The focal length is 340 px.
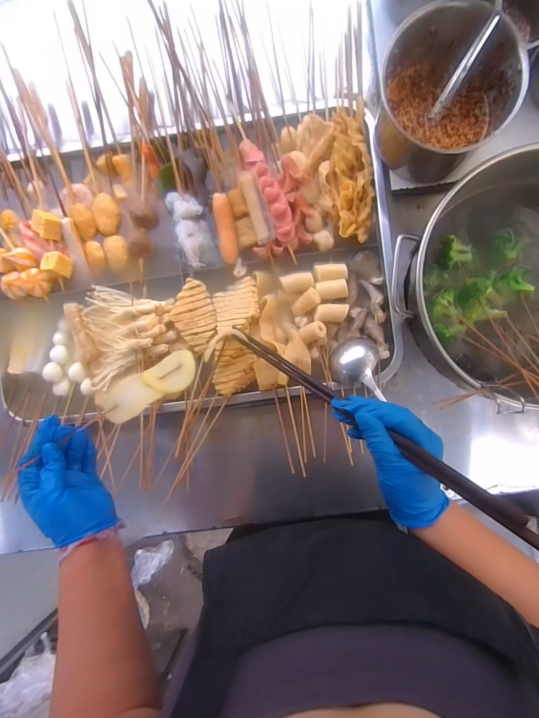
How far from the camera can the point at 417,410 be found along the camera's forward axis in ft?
1.548

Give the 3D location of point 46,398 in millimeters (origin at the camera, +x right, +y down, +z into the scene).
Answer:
(-320, 61, 516)

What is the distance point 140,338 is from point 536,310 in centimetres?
54.7

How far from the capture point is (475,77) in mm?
445

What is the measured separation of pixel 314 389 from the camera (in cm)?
37.3

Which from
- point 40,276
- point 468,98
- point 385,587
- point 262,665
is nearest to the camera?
point 262,665

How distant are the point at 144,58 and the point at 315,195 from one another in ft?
0.921

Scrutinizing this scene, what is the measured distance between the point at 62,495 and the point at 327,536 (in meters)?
0.269

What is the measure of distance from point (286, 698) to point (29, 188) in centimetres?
66.9

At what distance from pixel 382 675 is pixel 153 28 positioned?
2.335ft

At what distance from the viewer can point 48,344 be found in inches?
21.28

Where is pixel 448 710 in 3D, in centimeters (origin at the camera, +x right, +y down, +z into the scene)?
(9.9, 19.4, 16.3)

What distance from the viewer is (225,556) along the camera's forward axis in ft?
0.946

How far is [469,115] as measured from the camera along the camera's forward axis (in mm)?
447

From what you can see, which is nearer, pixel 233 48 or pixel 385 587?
pixel 385 587

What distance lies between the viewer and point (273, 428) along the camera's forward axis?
1.614 feet

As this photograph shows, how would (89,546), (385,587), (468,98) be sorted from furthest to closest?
(468,98) → (89,546) → (385,587)

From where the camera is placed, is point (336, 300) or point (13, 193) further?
point (13, 193)

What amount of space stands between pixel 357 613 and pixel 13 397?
54.3cm

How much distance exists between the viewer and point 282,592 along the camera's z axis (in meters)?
0.239

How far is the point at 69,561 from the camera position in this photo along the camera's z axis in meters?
0.338

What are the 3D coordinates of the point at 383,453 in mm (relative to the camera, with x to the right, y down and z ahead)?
(103, 86, 291)

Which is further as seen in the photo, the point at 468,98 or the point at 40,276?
the point at 40,276
